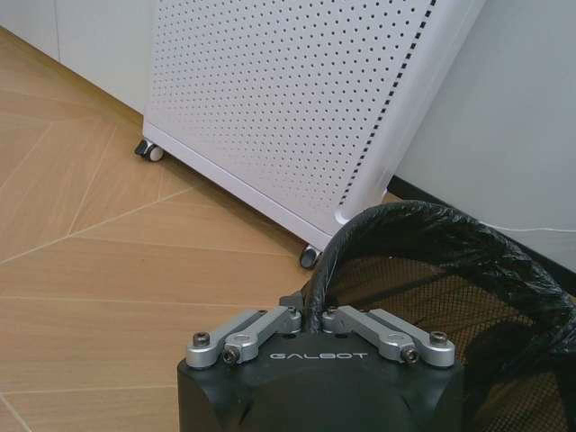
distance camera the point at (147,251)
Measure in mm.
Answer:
about 659 millimetres
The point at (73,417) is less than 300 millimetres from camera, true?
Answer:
no
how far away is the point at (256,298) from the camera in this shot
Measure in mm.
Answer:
about 650 millimetres
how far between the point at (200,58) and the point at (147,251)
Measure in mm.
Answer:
about 391 millimetres
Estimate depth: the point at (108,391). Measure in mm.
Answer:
about 453 millimetres
